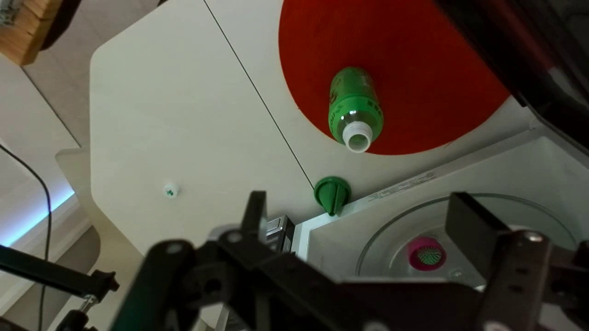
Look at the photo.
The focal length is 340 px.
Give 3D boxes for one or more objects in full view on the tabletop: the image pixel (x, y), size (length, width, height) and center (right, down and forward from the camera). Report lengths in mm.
- green plastic knob: [332, 193]; [69, 42, 65]; [68, 55, 613] mm

